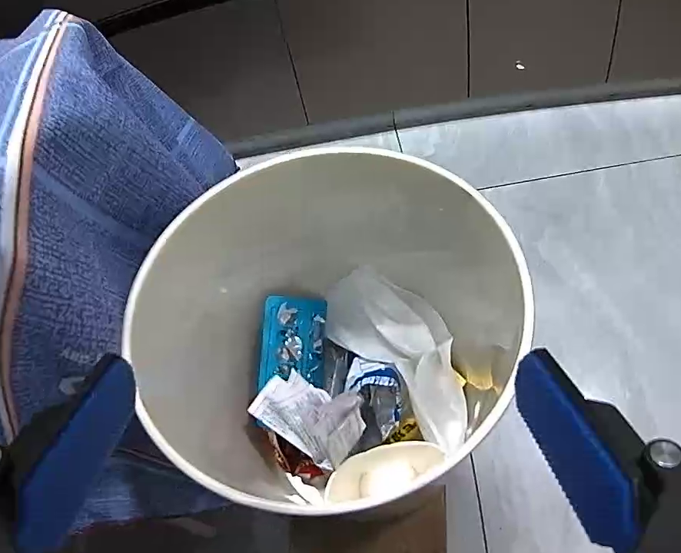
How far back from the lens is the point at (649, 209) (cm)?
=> 73.9
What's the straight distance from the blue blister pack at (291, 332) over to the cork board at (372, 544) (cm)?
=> 19.7
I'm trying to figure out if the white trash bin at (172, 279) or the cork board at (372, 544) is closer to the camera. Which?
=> white trash bin
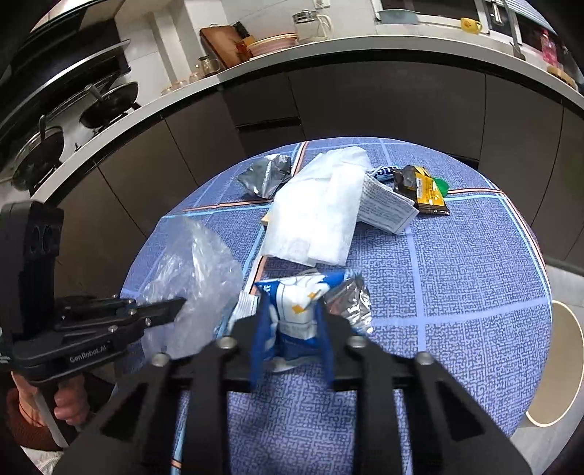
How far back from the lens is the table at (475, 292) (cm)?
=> 14.0
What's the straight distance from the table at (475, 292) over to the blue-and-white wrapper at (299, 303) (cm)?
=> 15.3
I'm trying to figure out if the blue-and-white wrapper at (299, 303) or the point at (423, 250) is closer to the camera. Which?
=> blue-and-white wrapper at (299, 303)
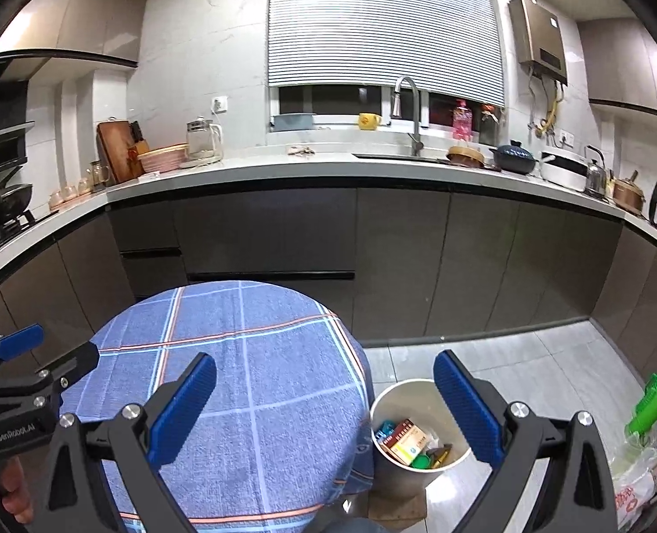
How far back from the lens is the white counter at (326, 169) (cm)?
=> 82.0
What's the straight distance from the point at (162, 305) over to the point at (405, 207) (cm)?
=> 78.4
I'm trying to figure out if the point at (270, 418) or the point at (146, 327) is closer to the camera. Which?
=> point at (270, 418)
